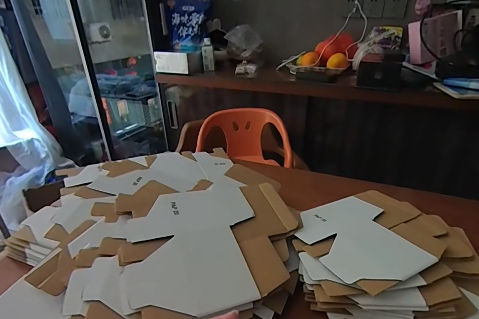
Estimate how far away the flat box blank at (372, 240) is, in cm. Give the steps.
Edge pixels: (294, 234), (438, 259)
Physical size ≈ 22.5 cm
Size in the image = √((438 - 294)² + (259 - 234)²) = 146 px
Focal length ≈ 300 px
Distance from the camera = focal length × physical size / size in the image = 300 × 22.5 / 146 = 46.2 cm
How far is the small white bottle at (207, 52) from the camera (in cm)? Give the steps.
Edge pixels: (206, 37), (209, 71)
Physical size ≈ 15.4 cm
Size in the image = √((209 - 206)² + (71 - 37)²) = 34 px
Distance from the camera = focal length × physical size / size in the image = 300 × 15.4 / 34 = 135.9 cm
